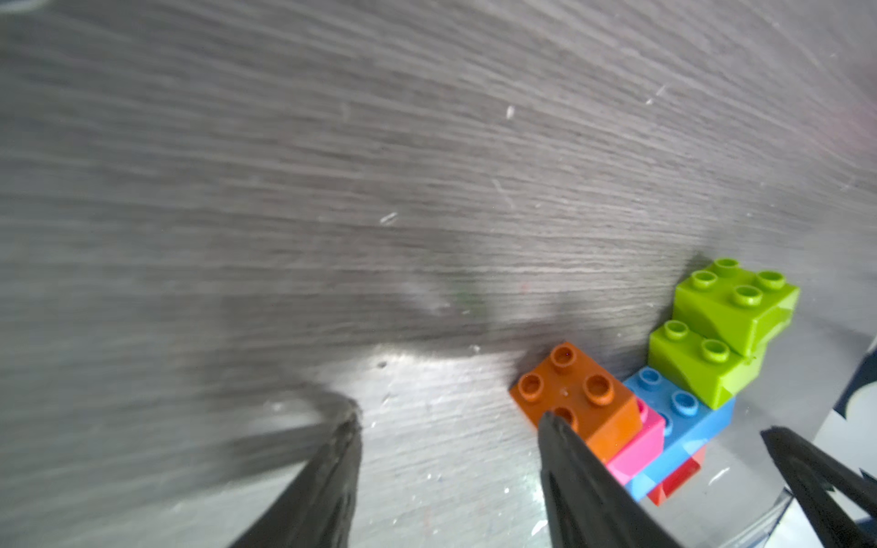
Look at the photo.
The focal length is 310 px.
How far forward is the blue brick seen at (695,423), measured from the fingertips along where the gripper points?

22 mm.

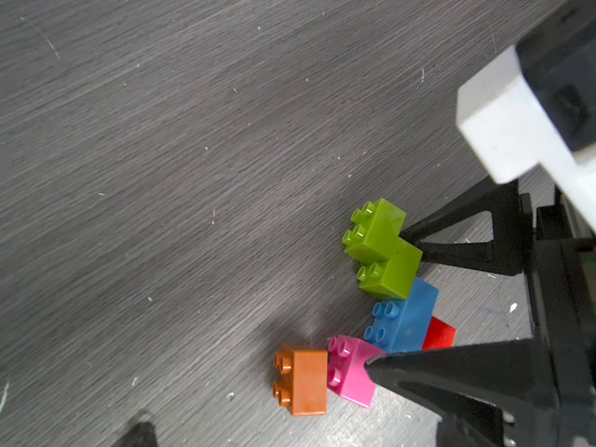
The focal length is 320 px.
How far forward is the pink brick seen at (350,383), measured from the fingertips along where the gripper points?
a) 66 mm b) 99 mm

a

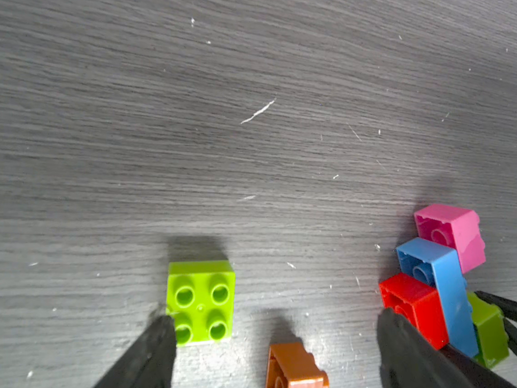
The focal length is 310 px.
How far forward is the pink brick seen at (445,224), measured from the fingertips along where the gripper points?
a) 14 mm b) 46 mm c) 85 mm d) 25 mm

c

